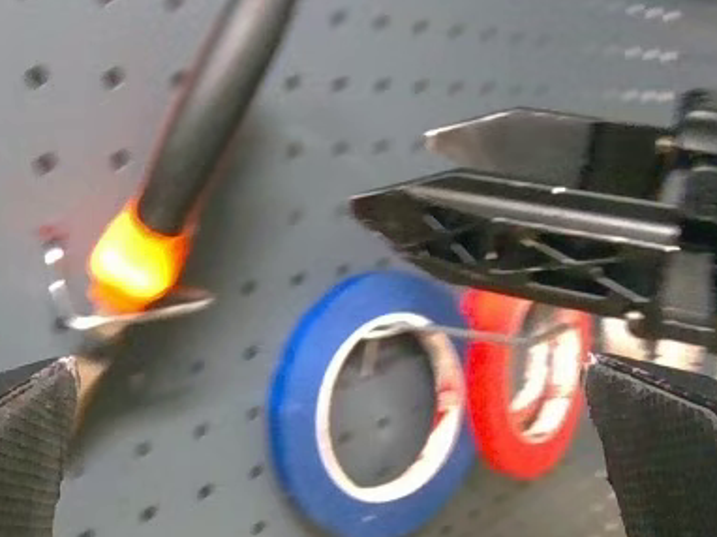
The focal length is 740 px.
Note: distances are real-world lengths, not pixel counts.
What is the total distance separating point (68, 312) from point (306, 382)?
0.099 meters

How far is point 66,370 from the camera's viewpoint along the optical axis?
9.6 centimetres

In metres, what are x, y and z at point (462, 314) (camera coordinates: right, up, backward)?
(0.046, -0.021, -0.345)

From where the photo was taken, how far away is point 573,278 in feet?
0.600

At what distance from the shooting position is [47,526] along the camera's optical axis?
88 millimetres

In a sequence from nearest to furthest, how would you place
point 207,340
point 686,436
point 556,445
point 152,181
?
point 686,436, point 152,181, point 207,340, point 556,445

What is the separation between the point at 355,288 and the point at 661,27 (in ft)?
0.944

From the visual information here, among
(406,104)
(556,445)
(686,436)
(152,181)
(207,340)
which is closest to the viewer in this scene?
(686,436)

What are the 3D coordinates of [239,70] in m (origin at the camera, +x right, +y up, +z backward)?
(-0.032, 0.052, -0.195)

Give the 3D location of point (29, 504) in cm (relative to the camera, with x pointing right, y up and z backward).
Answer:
(-3.8, -2.7, -8.0)

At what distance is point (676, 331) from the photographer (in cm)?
17.8

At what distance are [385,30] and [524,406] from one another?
19.8cm

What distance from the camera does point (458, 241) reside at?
0.621 ft

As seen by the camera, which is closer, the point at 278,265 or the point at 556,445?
the point at 278,265

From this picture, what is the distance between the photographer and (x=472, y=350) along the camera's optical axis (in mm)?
354

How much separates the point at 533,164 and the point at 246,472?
0.153 meters

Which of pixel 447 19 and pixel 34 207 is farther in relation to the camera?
pixel 447 19

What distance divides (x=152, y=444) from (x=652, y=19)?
37.6 centimetres

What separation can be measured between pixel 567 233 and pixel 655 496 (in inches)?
3.58

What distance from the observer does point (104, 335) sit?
0.728ft

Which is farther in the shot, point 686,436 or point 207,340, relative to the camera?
point 207,340

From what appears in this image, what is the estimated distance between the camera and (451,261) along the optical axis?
0.642ft

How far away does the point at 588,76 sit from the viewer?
1.364 feet
